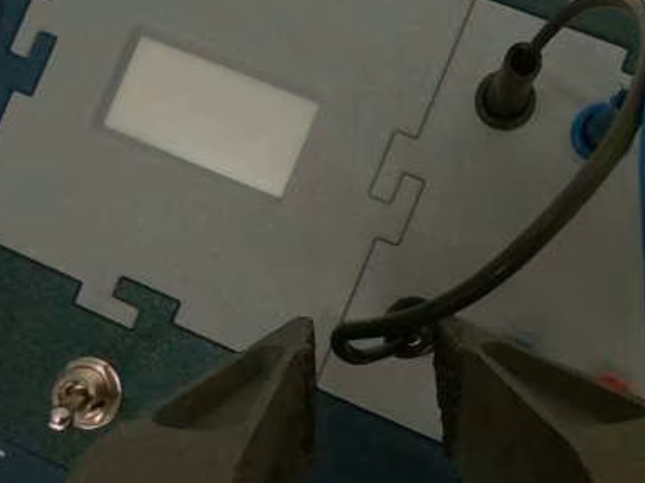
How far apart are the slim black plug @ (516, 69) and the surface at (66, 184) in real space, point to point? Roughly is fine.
About 11 cm
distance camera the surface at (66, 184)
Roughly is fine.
About 18 cm
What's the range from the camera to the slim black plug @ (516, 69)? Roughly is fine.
About 14 cm
